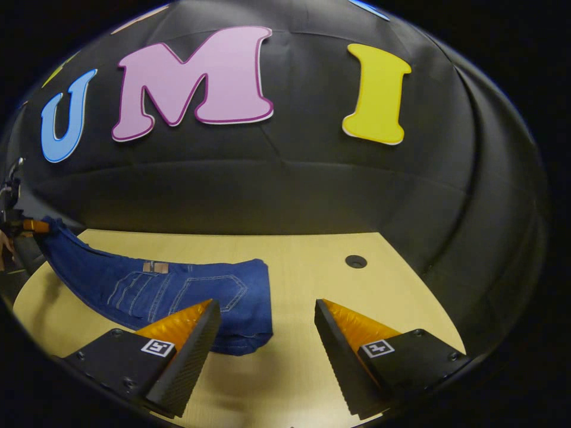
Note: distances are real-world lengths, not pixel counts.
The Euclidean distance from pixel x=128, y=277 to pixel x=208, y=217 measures 26.8 centimetres.
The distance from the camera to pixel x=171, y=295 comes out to 27.7 centimetres.
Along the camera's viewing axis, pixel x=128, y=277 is 28.4 centimetres out.
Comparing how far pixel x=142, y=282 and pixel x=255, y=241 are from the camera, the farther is pixel x=255, y=241.
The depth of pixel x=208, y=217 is 46.3 centimetres.
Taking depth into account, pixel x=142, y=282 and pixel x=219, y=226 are 26.1 centimetres apart.
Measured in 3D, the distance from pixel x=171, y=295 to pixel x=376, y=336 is 34.3 centimetres.
